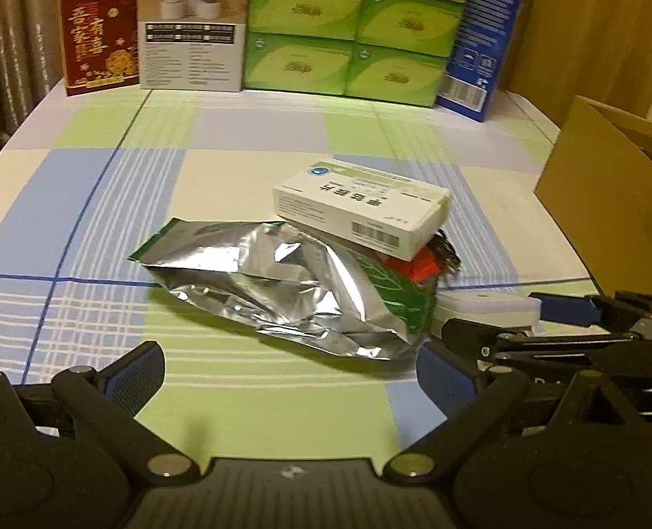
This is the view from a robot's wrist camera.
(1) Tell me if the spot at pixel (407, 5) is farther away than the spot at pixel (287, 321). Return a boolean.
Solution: true
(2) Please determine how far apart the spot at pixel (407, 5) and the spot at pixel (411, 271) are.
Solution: 32.7 cm
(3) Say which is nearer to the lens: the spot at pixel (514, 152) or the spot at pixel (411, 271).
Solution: the spot at pixel (411, 271)
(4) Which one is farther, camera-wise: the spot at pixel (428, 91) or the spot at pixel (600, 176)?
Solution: the spot at pixel (428, 91)
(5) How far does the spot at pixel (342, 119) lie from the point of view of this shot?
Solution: 44.5 cm
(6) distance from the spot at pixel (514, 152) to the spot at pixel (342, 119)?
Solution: 22.6 cm
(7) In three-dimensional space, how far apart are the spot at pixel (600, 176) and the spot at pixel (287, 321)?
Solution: 30.4 cm
